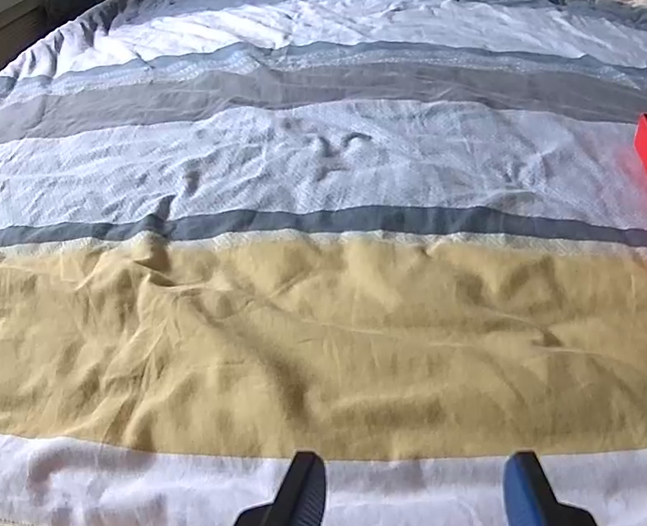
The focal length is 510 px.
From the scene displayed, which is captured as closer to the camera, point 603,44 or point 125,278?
point 125,278

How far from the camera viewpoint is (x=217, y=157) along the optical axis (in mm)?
443

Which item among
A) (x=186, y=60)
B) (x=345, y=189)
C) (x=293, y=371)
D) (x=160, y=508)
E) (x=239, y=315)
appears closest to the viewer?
(x=160, y=508)

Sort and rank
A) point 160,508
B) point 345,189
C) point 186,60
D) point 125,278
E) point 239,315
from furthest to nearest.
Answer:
point 186,60 > point 345,189 > point 125,278 > point 239,315 > point 160,508

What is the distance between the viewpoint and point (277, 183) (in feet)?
1.319

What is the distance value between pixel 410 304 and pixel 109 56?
2.566 ft

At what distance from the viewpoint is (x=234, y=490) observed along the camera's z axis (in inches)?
8.46

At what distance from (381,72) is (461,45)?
0.187 metres

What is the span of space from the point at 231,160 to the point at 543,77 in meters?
0.398

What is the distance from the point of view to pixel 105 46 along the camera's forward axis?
86.2cm

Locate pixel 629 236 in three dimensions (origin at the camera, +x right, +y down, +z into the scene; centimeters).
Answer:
(22.4, -2.6, 32.7)

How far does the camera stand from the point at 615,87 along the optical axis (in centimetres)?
54.4

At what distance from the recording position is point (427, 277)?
30.5 centimetres

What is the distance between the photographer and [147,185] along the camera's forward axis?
0.424 metres

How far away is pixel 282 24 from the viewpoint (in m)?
0.802

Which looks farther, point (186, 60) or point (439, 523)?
point (186, 60)

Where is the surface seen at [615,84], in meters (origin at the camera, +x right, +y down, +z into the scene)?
(0.367, -0.250, 0.557)

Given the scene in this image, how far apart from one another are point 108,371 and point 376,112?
338 millimetres

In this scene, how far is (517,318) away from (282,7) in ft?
2.865

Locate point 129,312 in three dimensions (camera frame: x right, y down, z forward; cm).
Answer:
(-12.5, 2.8, 30.7)

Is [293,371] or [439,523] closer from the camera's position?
[439,523]

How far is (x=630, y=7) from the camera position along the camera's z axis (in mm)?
1024

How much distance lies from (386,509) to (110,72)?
762mm
